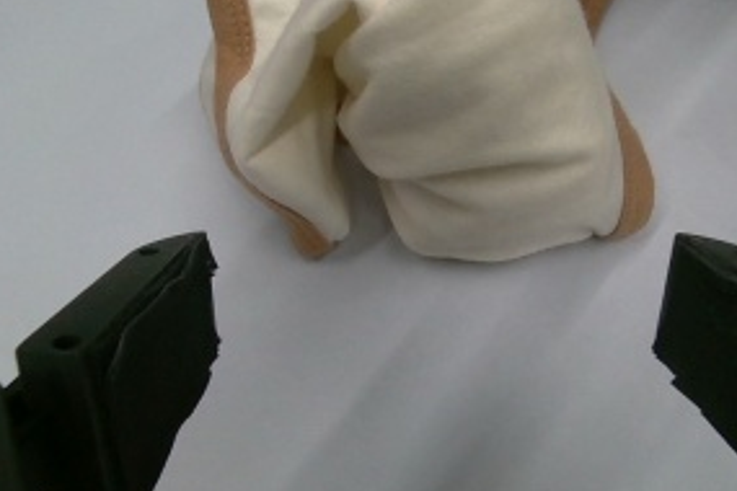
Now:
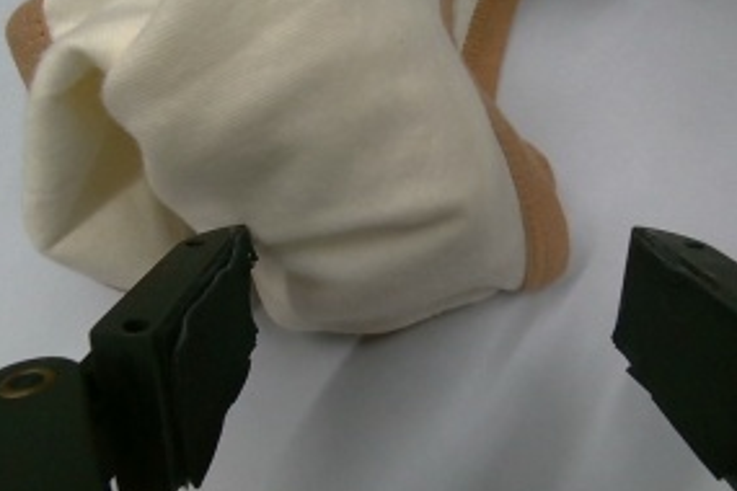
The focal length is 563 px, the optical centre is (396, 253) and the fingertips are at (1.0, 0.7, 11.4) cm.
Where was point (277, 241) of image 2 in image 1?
[448, 170]
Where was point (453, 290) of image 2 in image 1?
[565, 227]
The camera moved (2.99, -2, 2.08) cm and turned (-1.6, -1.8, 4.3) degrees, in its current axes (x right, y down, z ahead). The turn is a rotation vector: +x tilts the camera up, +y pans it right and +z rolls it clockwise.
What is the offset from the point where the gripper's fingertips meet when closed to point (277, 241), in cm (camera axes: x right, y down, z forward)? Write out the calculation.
Same point in image 1: (448, 170)
Lens distortion: small
Corrected for the turn = (448, 170) rotated by (1.6, 1.8, -4.3) degrees = (459, 149)
Parallax in x = 459 - 277 = 182 px
Pixels from centre = 459 - 396 = 63 px
Depth = (focal length × move right - pixels from centre × move ahead) / parallax = (563 × 2.99 - 63 × 2.08) / 182 = (1683.37 - 131.04) / 182 = 1552.33 / 182 = 8.5 cm
Right of the camera = (x - centre x) × depth / focal length = (277 - 396) × 8.5 / 563 = -1.8 cm
Down from the camera = (y - centre y) × depth / focal length = (241 - 253) × 8.5 / 563 = -0.2 cm
From the fingertips = (right, down, depth) - fingertips = (-1.8, -0.2, 8.5) - (1.0, 0.7, 11.4) = (-2.8, -0.9, -2.9) cm
Between the fingers? maybe
